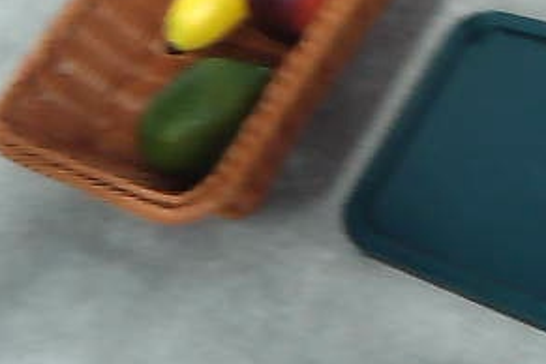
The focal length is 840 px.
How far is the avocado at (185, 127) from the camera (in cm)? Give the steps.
True size: about 7.7 cm
Endpoints: (154, 174), (231, 61)
Size in the image = sqrt((231 - 154)^2 + (174 - 61)^2) = 137 px
Distance from the camera = focal length * true size / size in the image = 840 * 7.7 / 137 = 47.2 cm
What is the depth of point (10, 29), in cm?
65.3
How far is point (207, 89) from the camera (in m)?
0.462
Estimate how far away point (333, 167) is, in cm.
48.5
